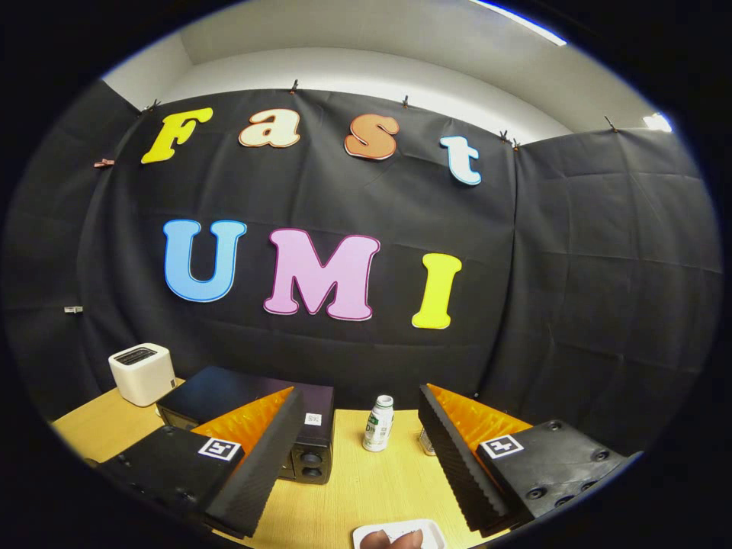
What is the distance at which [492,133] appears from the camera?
36.61 inches

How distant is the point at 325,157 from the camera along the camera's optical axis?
77.2 cm

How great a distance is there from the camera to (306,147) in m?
0.759

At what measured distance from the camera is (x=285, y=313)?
766mm

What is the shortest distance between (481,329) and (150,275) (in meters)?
1.304

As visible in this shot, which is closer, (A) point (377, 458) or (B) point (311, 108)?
(A) point (377, 458)

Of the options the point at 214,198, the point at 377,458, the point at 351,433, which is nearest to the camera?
the point at 377,458

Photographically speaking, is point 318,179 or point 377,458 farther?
point 318,179

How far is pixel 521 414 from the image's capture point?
28.22 inches

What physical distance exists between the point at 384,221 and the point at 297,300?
0.414m

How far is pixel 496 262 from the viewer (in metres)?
0.924

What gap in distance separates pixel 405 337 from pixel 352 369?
0.740 ft

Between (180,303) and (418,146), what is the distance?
1.102m

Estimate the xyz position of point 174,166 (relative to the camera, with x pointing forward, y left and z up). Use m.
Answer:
(0.654, 0.725, 0.485)

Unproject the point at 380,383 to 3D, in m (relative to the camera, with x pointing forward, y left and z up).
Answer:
(0.830, -0.055, -0.456)

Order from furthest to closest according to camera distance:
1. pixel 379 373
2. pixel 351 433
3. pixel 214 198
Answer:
pixel 379 373
pixel 214 198
pixel 351 433

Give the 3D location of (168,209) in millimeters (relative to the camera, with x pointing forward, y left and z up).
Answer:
(663, 707, 280)

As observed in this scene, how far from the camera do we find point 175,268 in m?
0.682

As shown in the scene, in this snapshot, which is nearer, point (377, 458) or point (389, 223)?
point (377, 458)

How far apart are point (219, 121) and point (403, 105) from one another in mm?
763

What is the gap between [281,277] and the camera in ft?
2.498

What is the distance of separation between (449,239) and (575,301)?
56.2 cm

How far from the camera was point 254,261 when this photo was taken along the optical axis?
743 mm
